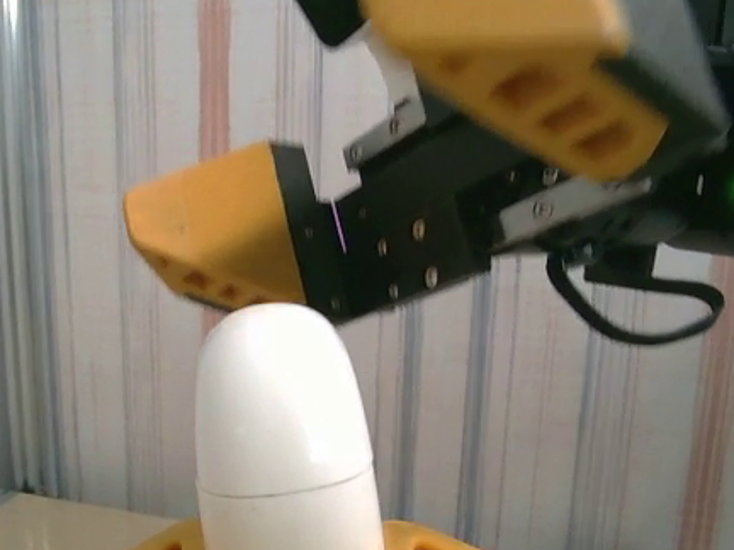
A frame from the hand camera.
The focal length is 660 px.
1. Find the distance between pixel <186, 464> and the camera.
0.786 meters.
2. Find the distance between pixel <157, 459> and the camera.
0.792 meters.
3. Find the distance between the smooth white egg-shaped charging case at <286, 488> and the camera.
0.065 meters.
